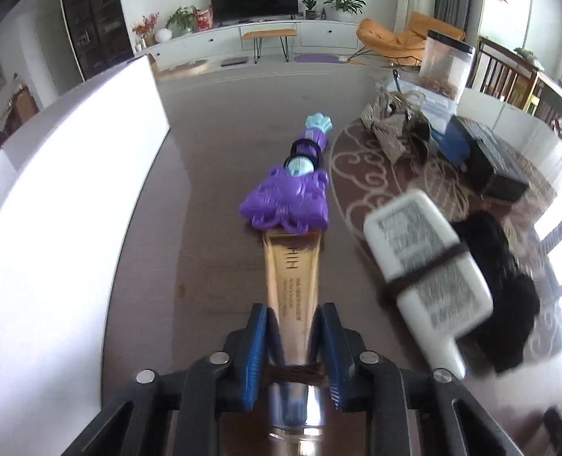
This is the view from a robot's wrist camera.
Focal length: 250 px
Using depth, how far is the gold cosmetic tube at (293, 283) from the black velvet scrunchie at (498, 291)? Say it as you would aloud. Twelve centimetres
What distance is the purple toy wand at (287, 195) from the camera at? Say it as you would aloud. Fifteen centimetres
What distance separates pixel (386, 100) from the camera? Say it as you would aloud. Nineteen centimetres
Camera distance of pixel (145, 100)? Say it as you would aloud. Nineteen centimetres
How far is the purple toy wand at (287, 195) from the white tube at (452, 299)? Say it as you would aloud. Eleven centimetres
